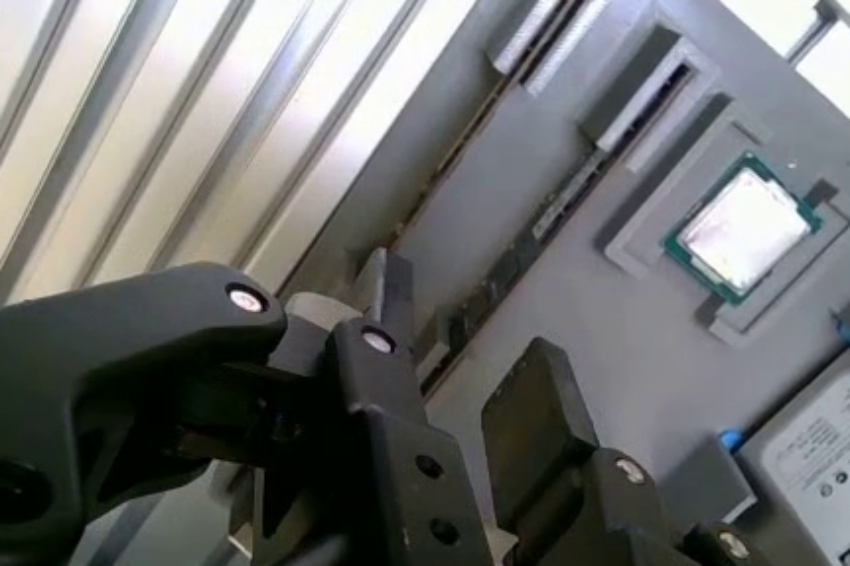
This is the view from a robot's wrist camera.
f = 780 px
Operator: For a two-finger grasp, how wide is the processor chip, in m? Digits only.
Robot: 0.036
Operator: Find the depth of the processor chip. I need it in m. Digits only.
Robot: 0.239
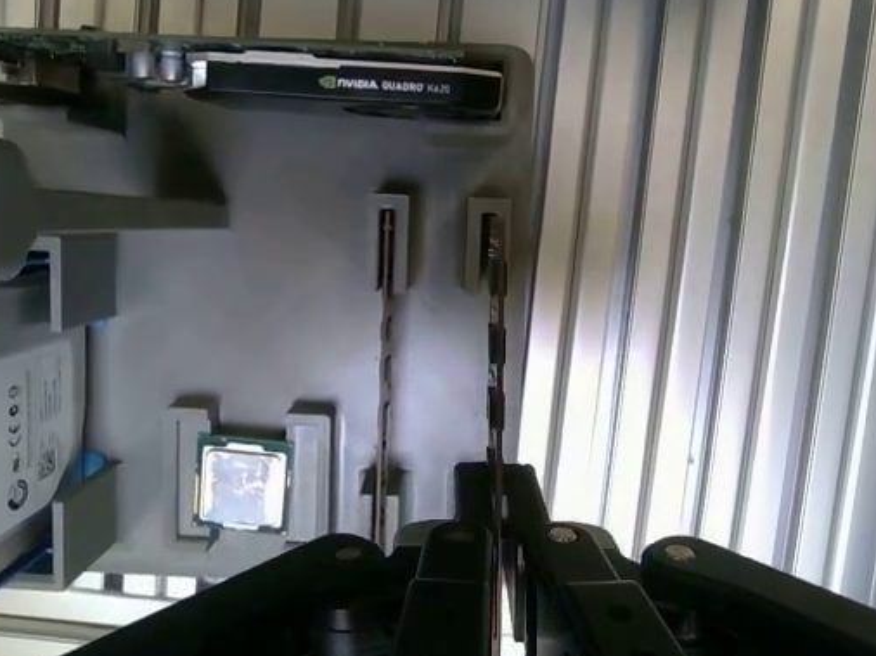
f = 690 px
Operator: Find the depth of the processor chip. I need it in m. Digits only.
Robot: 0.263
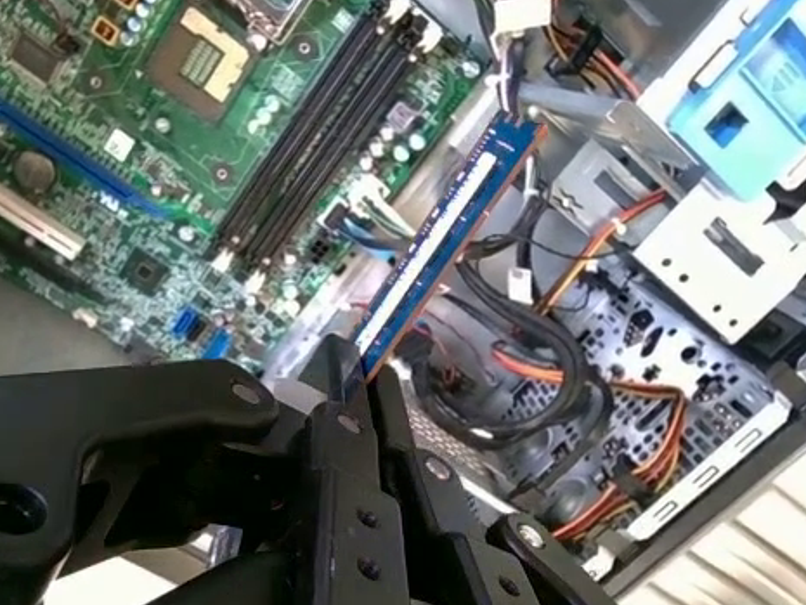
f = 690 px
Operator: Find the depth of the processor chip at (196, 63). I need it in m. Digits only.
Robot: 0.341
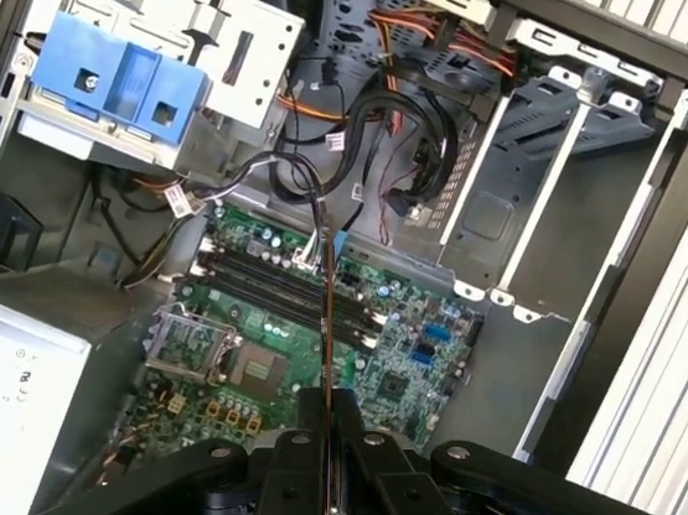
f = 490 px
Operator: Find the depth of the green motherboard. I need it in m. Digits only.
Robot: 0.412
